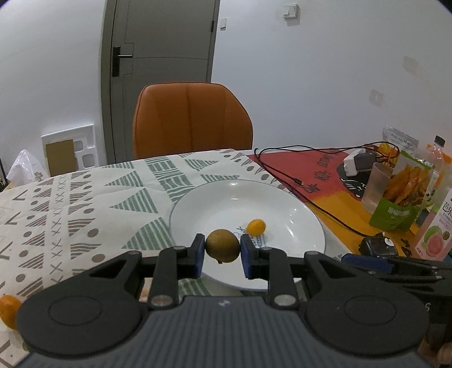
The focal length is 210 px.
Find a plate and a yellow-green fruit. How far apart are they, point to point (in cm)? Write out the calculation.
Plate: pixel (228, 205), depth ~ 32.7 cm
Yellow-green fruit: pixel (222, 243), depth ~ 12.9 cm
Gap in the image plane ~ 1.2 cm
Depth gap = 32.7 - 12.9 = 19.8 cm
Distance = sqrt(gap in the image plane**2 + depth gap**2) = sqrt(1.2**2 + 19.8**2) = 19.8 cm
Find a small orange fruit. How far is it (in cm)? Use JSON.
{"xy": [256, 228], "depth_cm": 28.1}
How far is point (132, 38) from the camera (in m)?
1.104
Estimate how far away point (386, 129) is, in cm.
52.2
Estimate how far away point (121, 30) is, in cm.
102.9
